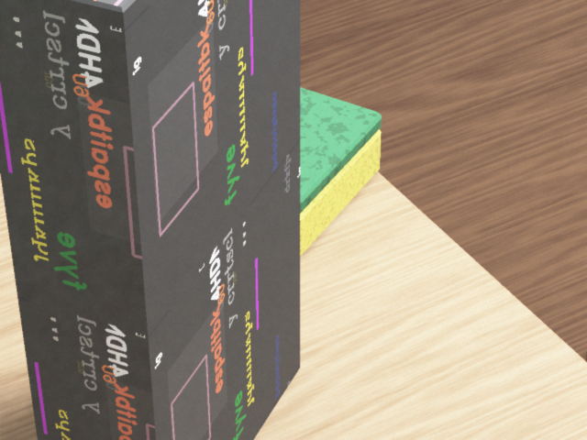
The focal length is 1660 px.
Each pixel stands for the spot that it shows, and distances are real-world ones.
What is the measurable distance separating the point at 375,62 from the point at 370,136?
1.29m

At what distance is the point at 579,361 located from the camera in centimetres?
52.6

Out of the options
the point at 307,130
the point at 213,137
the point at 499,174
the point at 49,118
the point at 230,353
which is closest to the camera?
the point at 49,118

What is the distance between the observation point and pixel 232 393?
1.543 ft

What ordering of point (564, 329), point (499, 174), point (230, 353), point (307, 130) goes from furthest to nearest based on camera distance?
point (499, 174)
point (564, 329)
point (307, 130)
point (230, 353)

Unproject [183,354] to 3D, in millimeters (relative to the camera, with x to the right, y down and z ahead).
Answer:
(-28, 35, 428)

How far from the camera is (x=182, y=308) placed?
41.9 centimetres

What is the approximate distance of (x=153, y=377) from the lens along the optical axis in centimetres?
41.3

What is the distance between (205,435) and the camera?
459mm

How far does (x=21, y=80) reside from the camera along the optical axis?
0.37 m

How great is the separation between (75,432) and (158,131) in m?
0.10

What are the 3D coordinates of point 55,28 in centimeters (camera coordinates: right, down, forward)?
(-5.1, -4.1, 35.7)

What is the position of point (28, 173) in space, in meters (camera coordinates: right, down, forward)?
(-0.062, -0.011, 0.387)

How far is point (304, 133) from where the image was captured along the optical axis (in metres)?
0.58

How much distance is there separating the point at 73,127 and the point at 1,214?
222mm

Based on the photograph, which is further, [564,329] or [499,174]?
[499,174]

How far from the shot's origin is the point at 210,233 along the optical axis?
1.389ft

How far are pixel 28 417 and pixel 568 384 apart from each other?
16.8 centimetres

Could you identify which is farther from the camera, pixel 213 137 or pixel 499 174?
pixel 499 174

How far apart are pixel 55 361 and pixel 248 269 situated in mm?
62

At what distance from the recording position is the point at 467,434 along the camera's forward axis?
1.644 ft

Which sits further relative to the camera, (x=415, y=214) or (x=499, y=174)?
(x=499, y=174)

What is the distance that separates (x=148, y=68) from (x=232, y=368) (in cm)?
12.6
